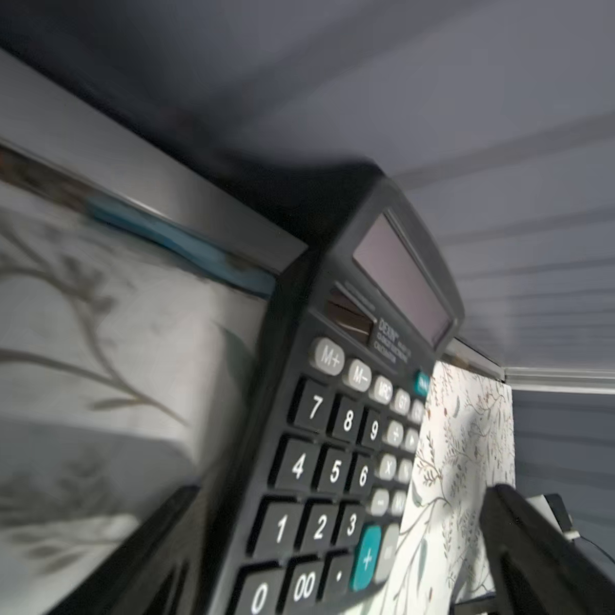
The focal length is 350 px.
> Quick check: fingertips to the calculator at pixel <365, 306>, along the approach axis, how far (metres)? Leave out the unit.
0.046
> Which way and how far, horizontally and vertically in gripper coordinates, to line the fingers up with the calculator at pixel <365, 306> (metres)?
0.009 to the right and 0.033 up
